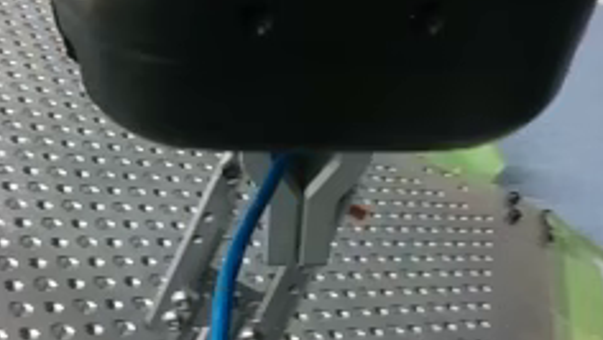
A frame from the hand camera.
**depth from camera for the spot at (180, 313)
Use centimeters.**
I'd say 19.0 centimeters.

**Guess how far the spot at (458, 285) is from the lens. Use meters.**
Looks like 0.491 meters.

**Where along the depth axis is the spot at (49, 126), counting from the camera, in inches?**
17.5 inches, roughly.

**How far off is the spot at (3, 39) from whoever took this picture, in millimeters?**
508 millimeters.

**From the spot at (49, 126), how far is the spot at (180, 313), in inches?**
Just about 11.3 inches.

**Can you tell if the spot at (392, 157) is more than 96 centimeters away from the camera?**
no

